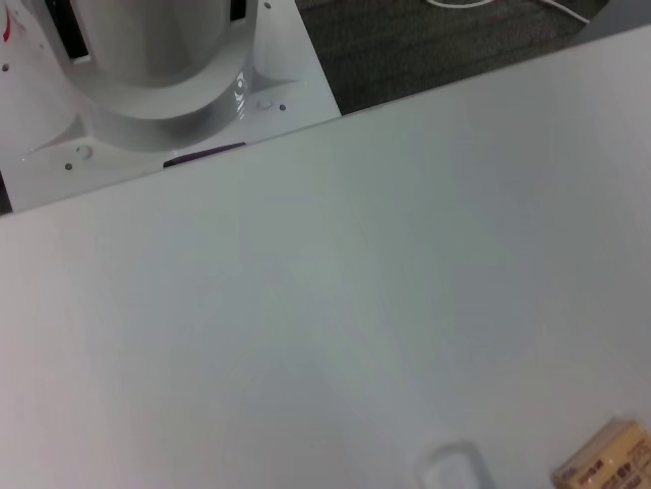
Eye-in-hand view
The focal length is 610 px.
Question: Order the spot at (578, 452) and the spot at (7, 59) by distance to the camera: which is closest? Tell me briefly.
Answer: It looks like the spot at (578, 452) is nearer.

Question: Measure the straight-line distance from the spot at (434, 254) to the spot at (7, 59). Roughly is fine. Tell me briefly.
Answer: 713 mm or so.

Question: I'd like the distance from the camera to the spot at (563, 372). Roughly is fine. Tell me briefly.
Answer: Its depth is about 208 mm.

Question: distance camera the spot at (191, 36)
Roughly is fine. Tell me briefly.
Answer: Maybe 595 mm.

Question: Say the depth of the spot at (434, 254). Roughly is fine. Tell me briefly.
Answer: Roughly 210 mm.

